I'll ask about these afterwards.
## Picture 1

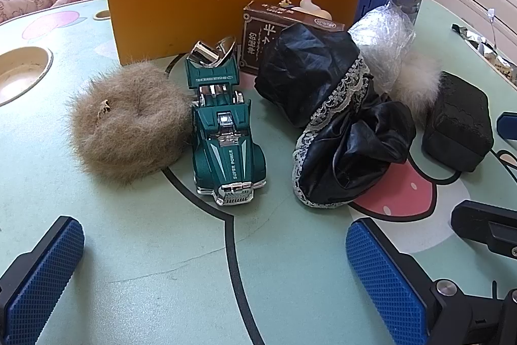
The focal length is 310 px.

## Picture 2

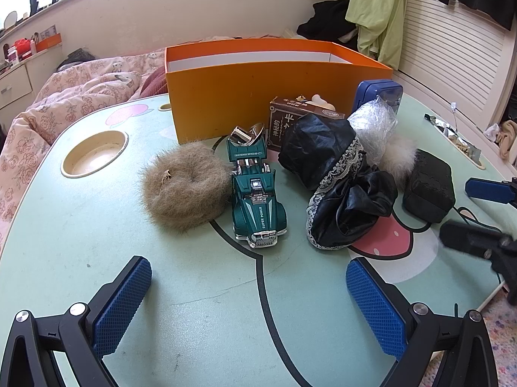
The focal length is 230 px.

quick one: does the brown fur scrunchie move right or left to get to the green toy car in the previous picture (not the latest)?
Right
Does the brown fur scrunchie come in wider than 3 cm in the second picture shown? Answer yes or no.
Yes
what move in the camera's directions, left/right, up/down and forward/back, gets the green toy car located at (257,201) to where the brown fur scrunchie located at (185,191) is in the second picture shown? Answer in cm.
Left by 3.8 cm / up by 0.5 cm / back by 0.3 cm
